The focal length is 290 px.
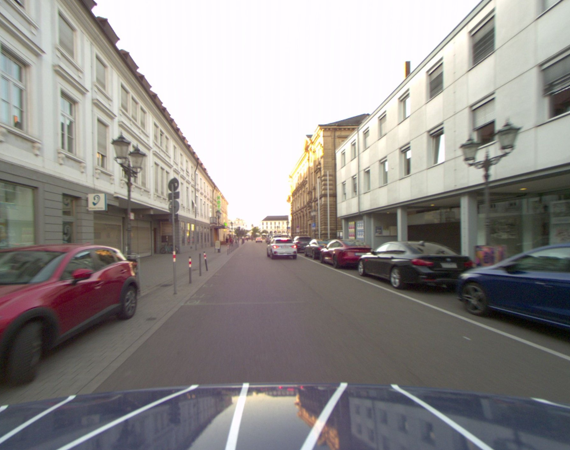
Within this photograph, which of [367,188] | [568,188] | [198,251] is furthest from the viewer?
[198,251]

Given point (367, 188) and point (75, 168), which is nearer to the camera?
point (75, 168)

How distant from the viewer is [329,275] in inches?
493

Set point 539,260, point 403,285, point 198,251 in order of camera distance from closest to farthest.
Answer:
1. point 539,260
2. point 403,285
3. point 198,251

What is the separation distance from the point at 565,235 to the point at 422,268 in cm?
1037

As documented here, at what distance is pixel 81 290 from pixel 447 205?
2155 centimetres

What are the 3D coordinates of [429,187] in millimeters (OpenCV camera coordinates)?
(7970, -2094, 17867)

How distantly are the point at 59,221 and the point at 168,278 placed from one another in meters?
4.60

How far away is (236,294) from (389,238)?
73.1 ft

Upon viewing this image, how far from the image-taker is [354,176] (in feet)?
98.8

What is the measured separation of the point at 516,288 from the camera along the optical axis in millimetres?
5162

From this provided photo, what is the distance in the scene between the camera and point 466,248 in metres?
15.6

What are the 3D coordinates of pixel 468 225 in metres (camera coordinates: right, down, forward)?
(8.74, 0.04, 15.52)

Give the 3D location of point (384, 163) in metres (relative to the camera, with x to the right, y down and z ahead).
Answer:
(7.50, -4.76, 24.22)

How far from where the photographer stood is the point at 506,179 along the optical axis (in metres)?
13.0

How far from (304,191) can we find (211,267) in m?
46.3

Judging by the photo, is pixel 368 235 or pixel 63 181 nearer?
pixel 63 181

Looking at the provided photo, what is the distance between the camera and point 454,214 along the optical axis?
22.1 m

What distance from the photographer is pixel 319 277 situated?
1176 centimetres

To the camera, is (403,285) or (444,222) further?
(444,222)

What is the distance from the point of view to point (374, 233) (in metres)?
27.6

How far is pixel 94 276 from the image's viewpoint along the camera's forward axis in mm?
4281

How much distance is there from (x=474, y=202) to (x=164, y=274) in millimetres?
15304
